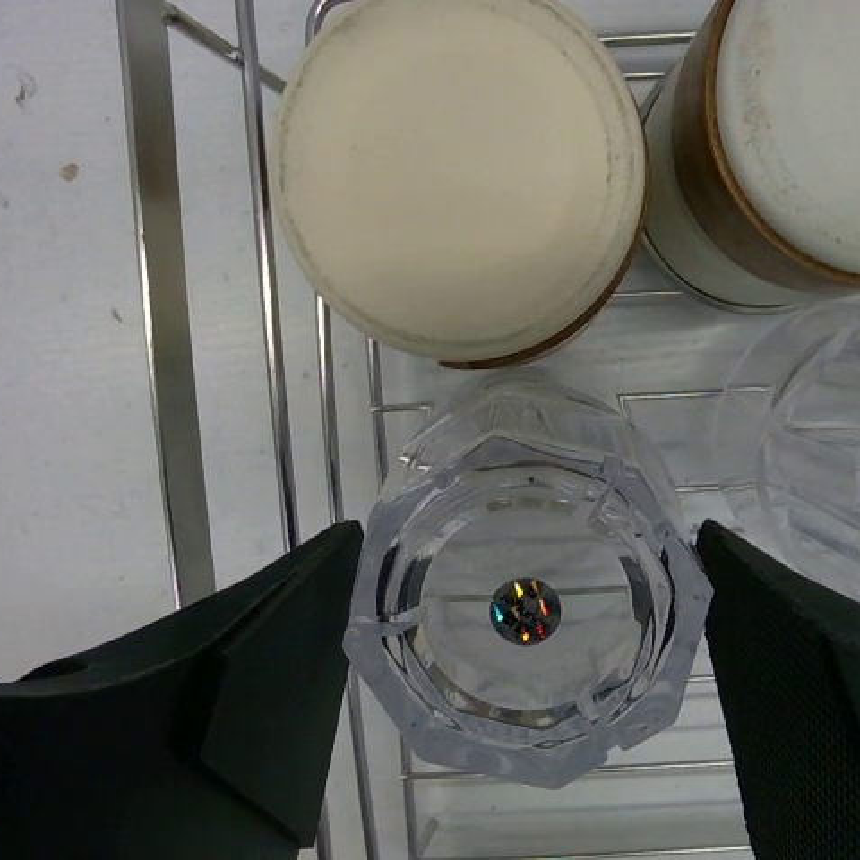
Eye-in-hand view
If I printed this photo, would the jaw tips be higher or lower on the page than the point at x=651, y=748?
In the photo, the jaw tips appear higher than the point at x=651, y=748.
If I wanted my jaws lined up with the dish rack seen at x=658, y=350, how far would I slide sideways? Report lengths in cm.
Around 4.2 centimeters right.
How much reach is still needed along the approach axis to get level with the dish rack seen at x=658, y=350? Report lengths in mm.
88 millimeters or so.
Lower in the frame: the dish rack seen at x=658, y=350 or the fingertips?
The fingertips are lower in the frame.
